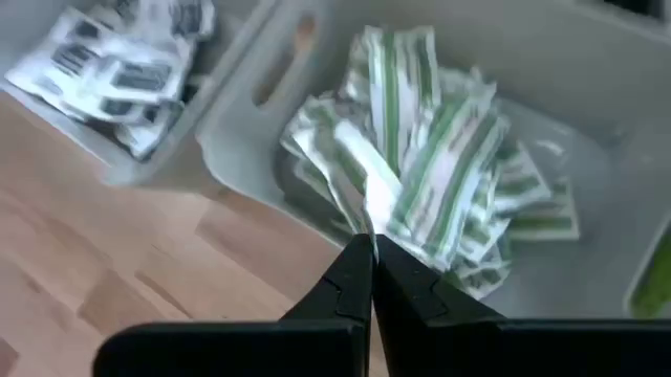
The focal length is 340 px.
<question>Okay, pixel column 370, row 89 versus pixel column 321, row 57: which one's closer to the camera? Answer in a sentence.</question>
<answer>Looking at pixel column 370, row 89 and pixel column 321, row 57, what sits nearer the lens is pixel column 370, row 89.</answer>
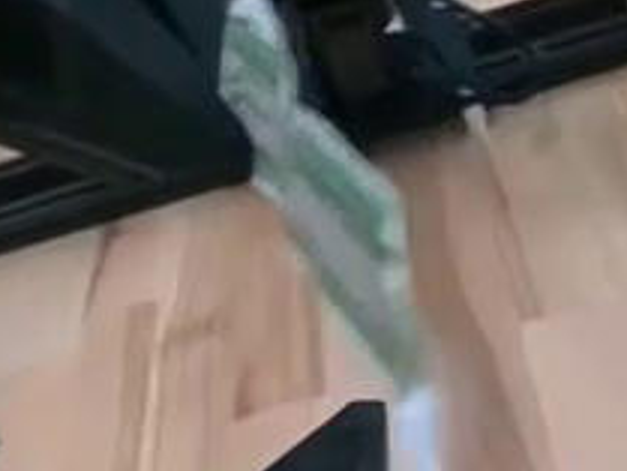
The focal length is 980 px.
<question>Okay, pixel column 625, row 247 versus pixel column 202, row 304: which one's closer to the camera? Answer in a sentence.</question>
<answer>Looking at pixel column 625, row 247 and pixel column 202, row 304, what sits nearer the lens is pixel column 625, row 247.</answer>
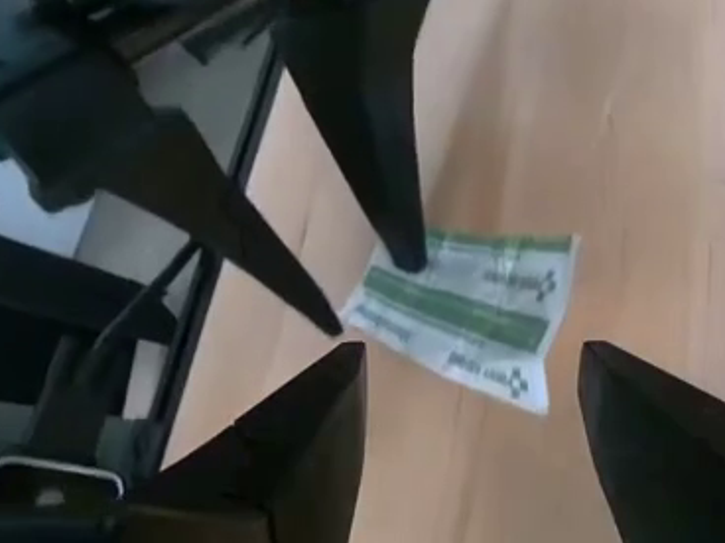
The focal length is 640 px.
<question>Okay, pixel column 223, row 319 versus pixel column 434, row 300: which one's closer to the camera? Answer in a sentence.</question>
<answer>Looking at pixel column 223, row 319 and pixel column 434, row 300, what sits nearer the lens is pixel column 434, row 300.</answer>
